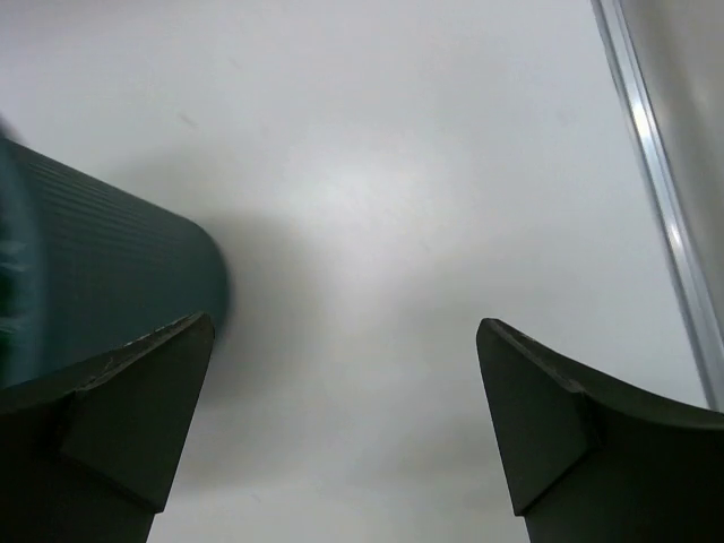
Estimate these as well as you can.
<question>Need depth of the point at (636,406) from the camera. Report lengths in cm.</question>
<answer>7.4</answer>
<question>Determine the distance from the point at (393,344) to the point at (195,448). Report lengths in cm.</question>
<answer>22.1</answer>
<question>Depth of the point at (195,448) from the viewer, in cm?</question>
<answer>43.0</answer>
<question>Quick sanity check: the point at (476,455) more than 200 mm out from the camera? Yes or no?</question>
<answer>Yes.</answer>
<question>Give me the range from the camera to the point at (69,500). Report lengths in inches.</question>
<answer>3.1</answer>
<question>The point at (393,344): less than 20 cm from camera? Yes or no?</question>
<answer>No.</answer>
